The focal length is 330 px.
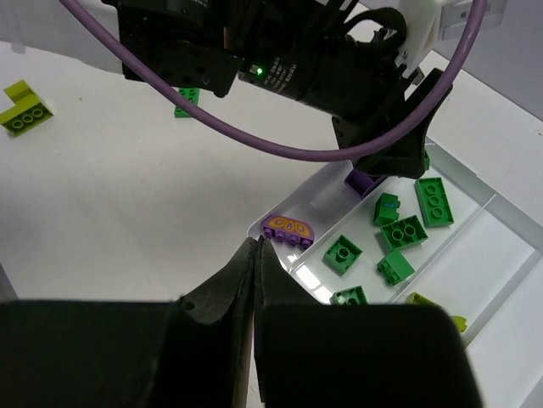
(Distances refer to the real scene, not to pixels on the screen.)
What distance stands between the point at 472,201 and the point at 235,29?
373mm

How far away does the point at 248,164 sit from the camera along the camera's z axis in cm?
47.0

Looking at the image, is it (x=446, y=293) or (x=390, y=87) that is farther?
(x=446, y=293)

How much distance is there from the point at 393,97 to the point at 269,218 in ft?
0.65

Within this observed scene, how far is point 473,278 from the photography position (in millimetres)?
391

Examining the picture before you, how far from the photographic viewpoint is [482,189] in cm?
41.0

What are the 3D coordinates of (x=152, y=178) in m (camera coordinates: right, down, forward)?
(-0.168, -0.043, 0.467)

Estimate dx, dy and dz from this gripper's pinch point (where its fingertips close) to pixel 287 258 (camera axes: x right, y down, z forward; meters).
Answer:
(0.025, 0.045, 0.260)

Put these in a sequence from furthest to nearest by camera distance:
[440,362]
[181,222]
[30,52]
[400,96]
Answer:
[30,52] → [181,222] → [400,96] → [440,362]

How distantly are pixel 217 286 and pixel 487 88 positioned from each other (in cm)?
58.3

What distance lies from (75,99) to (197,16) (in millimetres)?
436

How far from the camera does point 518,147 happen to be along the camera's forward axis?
1.527 feet

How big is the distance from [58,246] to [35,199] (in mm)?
87

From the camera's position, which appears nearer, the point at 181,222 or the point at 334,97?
the point at 334,97

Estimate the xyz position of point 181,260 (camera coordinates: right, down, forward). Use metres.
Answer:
(-0.114, 0.065, 0.417)

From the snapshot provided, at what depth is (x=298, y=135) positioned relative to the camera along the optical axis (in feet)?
1.60

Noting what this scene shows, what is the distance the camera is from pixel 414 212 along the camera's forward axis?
0.43 meters

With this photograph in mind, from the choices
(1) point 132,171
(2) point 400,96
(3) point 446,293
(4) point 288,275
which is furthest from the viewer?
(1) point 132,171

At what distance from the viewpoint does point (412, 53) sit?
0.23 metres

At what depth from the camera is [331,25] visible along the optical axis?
8.46 inches

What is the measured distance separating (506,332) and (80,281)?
506mm

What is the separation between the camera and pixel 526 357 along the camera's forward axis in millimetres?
356

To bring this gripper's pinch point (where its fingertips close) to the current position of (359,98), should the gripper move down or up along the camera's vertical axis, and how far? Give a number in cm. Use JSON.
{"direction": "up", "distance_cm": 10.4}

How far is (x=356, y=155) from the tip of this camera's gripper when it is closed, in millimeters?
131

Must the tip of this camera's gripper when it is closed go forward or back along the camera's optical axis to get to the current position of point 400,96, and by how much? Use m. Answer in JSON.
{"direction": "forward", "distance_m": 0.104}

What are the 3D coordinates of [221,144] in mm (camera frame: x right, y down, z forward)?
(-74, -93, 485)

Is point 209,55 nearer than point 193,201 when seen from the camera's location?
Yes
